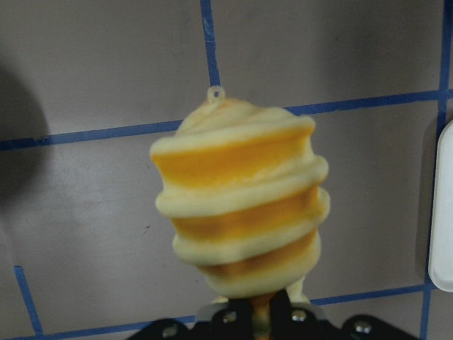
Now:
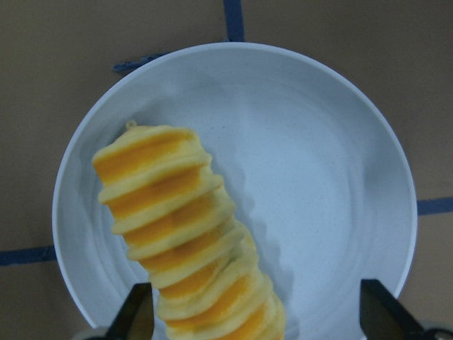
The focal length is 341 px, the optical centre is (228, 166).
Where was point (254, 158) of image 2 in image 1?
out of view
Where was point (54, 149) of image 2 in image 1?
out of view
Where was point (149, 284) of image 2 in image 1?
on the gripper
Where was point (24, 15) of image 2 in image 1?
out of view
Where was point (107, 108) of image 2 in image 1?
out of view
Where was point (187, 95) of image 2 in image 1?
out of view
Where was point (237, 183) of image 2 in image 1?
out of view
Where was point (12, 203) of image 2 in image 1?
out of view
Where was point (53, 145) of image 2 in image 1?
out of view
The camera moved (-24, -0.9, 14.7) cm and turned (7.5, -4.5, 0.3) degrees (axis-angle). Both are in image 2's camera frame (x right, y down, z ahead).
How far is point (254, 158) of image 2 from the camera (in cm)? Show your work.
In image 1: out of view, so can't triangulate
Depth by eye ~ 20.5 cm
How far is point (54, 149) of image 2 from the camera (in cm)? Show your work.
In image 1: out of view, so can't triangulate
Depth by eye ~ 21.0 cm
